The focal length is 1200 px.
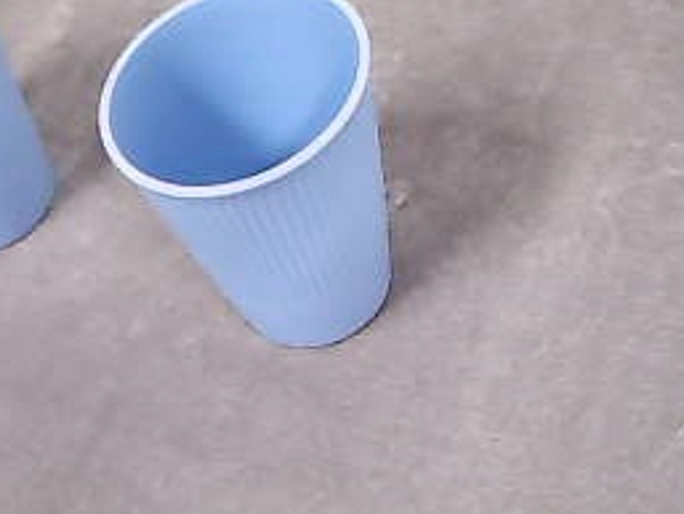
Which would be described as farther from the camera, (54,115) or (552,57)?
(54,115)

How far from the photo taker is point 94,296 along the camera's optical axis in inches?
18.03

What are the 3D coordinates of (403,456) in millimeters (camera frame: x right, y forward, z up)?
(20, 392, -65)

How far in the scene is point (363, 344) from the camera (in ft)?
1.378

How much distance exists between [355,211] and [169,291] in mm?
111

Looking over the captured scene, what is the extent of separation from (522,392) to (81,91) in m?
0.244

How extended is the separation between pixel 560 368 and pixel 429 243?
69mm

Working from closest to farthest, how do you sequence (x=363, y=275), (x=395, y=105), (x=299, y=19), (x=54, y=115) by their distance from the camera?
(x=299, y=19) → (x=363, y=275) → (x=395, y=105) → (x=54, y=115)

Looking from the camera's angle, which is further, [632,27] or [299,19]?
[632,27]

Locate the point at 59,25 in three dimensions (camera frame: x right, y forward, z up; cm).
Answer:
(-13.0, 55.2, 10.7)

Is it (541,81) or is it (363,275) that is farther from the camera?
(541,81)

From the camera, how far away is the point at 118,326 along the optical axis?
1.470ft

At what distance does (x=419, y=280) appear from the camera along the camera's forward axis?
0.429m

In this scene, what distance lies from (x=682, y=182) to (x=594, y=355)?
2.83 inches

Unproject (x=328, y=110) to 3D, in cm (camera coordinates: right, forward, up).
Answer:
(-0.5, 39.4, 4.7)

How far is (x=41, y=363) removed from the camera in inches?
17.57

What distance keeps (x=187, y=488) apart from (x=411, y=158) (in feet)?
0.495

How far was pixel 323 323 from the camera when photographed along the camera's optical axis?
0.409 metres

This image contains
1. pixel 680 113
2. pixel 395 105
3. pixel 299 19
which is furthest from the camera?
pixel 395 105

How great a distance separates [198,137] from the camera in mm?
404

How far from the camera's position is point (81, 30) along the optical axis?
1.793 feet

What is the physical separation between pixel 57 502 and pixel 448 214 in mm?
174

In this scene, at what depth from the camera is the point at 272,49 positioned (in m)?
0.388
